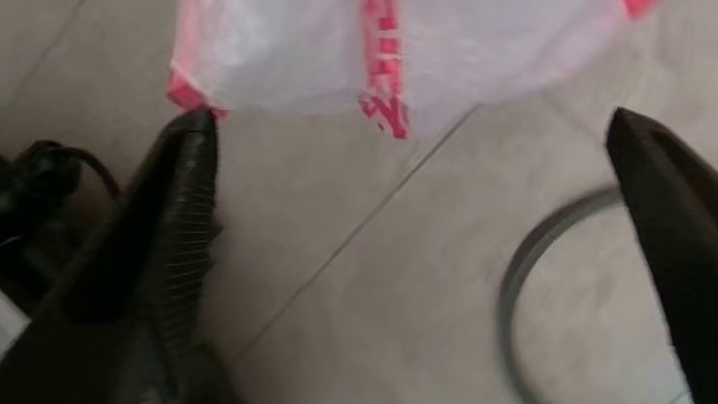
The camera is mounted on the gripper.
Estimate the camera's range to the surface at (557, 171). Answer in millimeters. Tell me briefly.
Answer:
About 511 mm.
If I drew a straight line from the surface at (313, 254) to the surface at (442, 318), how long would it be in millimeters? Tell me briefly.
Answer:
Looks like 126 mm.
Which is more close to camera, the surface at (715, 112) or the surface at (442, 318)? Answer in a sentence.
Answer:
Pretty sure it's the surface at (715, 112).
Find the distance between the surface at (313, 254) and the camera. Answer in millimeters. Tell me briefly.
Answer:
About 565 mm from the camera.
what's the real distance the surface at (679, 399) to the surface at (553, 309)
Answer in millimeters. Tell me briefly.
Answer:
Around 137 mm.
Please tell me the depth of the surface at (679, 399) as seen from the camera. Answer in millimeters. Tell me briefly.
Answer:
Depth: 554 mm.
